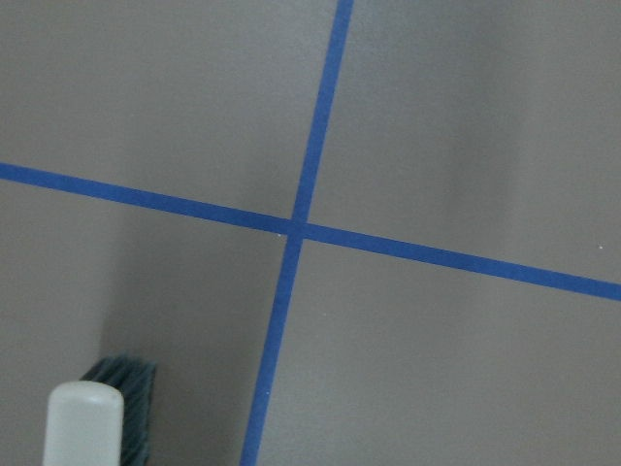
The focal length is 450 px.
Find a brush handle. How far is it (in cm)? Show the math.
Position in the image: (84, 410)
Opposite edges: (47, 421), (121, 427)
Apparent span = sqrt((121 - 47)^2 + (427 - 421)^2) = 74 px
Real span: about 3.7 cm
Depth = focal length * real span / apparent span = 450 * 3.7 / 74 = 22.5 cm
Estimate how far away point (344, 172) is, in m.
0.278
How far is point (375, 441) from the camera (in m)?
0.276
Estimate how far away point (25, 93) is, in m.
0.281
